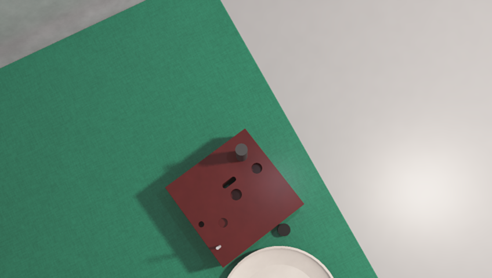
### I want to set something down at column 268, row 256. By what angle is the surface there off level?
approximately 21°

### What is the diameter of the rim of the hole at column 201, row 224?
approximately 11 mm

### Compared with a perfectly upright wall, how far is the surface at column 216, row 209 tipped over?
approximately 90°

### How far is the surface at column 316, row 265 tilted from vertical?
approximately 61°

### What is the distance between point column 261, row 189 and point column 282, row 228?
approximately 95 mm

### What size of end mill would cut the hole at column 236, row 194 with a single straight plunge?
approximately 21 mm

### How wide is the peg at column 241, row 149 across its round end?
approximately 21 mm

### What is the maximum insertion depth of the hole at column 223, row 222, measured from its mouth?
approximately 5 mm

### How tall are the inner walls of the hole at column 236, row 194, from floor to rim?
approximately 17 mm

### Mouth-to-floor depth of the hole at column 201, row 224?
approximately 19 mm

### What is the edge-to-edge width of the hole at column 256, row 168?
approximately 20 mm

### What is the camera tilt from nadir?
approximately 12°

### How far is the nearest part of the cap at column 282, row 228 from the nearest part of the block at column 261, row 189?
approximately 4 mm

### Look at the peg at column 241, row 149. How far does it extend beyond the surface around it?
approximately 65 mm

